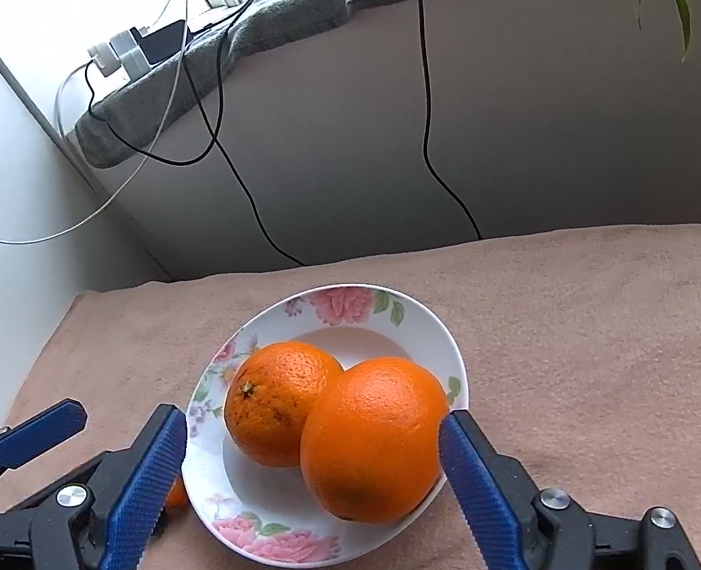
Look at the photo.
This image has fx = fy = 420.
the depth at point <572, 54>, in centimeters?
Answer: 28.9cm.
From this vantage point, how far off is point <507, 523>, in centimeters?
Answer: 6.8cm.
What distance is there between point <448, 201> and point <160, 265>, in centimeters?
Answer: 49.2cm.
Figure out whether point <493, 334> or point <367, 46> is nearer the camera.
Answer: Point <493, 334>.
dist point <507, 523> to point <493, 334>, in centimeters?
Answer: 19.0cm.
